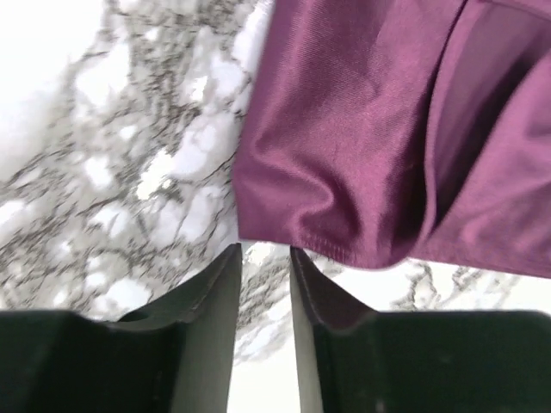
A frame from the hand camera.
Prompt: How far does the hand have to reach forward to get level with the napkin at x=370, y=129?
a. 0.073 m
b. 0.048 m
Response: b

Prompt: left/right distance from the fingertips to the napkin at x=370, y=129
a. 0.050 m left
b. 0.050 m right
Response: b

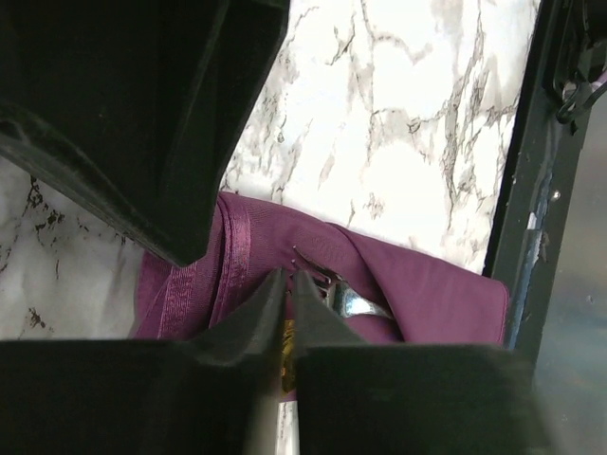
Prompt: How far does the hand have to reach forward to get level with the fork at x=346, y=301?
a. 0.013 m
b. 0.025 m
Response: a

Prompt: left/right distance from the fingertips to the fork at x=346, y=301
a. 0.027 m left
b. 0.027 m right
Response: b

